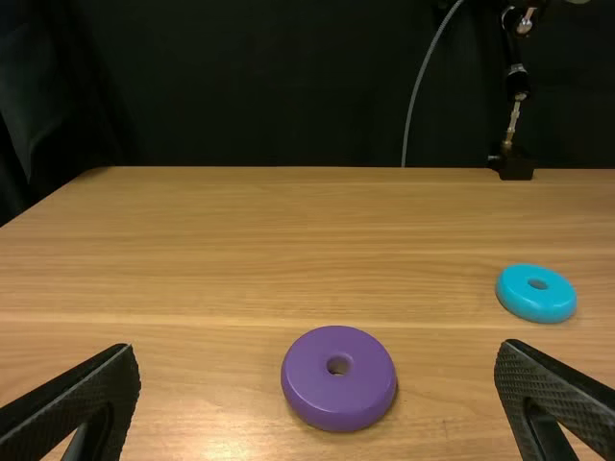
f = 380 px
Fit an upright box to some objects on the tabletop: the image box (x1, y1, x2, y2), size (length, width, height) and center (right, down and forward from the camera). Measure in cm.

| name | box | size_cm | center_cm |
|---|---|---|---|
| purple ring | [282, 326, 397, 431] | [7.2, 7.1, 2.0] | [2.0, 10.0, 25.2] |

